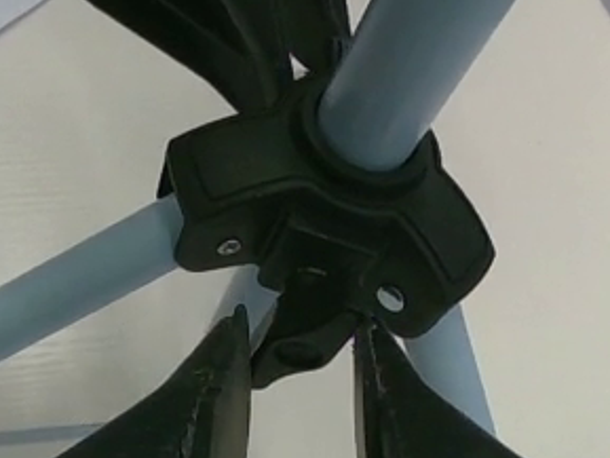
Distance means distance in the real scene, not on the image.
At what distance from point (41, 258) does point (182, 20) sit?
0.612 ft

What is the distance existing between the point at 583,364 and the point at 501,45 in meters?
0.239

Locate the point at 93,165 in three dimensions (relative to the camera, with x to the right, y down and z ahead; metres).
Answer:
(-0.103, -0.031, 0.411)

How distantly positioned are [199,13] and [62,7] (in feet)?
0.883

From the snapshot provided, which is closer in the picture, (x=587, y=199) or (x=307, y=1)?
(x=307, y=1)

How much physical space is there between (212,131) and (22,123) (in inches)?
11.54

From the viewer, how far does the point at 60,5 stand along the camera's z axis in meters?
0.460

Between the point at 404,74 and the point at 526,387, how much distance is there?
324 mm

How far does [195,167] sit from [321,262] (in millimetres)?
28

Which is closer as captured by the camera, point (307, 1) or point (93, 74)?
point (307, 1)

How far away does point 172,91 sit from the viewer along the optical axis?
452 mm

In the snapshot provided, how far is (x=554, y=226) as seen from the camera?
0.489 m

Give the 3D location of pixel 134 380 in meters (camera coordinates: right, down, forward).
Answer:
(-0.073, 0.065, 0.358)

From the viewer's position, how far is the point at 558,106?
1.813 ft

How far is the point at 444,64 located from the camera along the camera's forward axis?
0.128 metres

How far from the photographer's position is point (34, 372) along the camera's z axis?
34.7cm

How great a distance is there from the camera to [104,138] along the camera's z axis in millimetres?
422

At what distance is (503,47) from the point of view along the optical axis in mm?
569

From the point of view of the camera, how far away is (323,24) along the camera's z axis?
0.219 m

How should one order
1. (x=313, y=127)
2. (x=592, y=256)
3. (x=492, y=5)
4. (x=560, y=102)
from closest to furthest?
(x=492, y=5) < (x=313, y=127) < (x=592, y=256) < (x=560, y=102)

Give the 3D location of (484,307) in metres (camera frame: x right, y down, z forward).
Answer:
(0.096, 0.042, 0.440)

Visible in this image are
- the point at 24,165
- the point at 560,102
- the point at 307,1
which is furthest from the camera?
the point at 560,102
